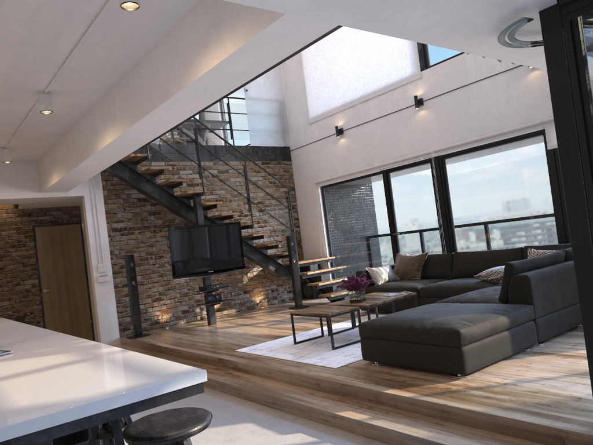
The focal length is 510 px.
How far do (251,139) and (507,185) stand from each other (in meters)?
4.63

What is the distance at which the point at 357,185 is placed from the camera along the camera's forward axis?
28.7 ft

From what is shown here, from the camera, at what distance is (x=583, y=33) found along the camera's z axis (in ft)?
7.93

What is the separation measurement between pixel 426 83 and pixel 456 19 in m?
5.11

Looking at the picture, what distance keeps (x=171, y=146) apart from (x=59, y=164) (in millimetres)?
1636

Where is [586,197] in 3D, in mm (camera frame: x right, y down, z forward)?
(1376, -154, 2433)

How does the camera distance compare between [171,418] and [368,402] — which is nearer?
[171,418]

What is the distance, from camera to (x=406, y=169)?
7908mm

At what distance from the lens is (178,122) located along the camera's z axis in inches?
173

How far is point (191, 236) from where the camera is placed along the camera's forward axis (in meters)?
7.52

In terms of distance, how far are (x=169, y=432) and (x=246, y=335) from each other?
4526 millimetres

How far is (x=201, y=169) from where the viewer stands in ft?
25.1

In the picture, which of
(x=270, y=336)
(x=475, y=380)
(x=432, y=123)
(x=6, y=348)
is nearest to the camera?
(x=6, y=348)

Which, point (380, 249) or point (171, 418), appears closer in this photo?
point (171, 418)

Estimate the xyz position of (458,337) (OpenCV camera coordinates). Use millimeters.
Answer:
(1104, 730, 3502)

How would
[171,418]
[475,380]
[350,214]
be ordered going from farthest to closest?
[350,214]
[475,380]
[171,418]

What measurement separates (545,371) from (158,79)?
3.43 meters

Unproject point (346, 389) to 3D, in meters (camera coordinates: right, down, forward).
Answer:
(0.37, 1.16, 3.76)

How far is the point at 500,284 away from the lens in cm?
546

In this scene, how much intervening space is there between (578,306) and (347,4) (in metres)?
3.68

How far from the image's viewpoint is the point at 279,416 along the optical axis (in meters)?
3.84

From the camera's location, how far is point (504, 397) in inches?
120
